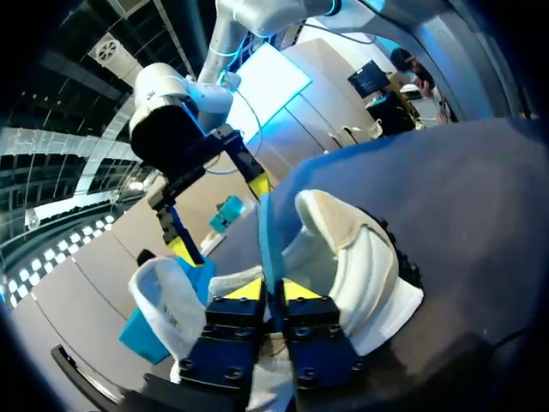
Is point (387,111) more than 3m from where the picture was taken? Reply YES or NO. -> NO.
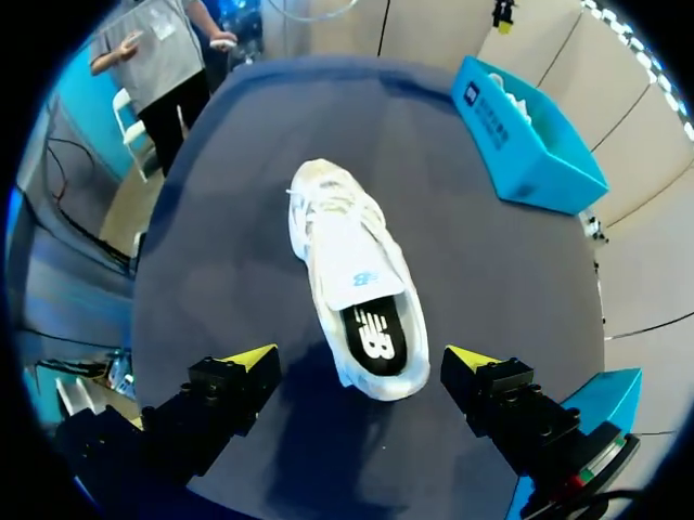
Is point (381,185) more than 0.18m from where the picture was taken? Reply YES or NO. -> YES.
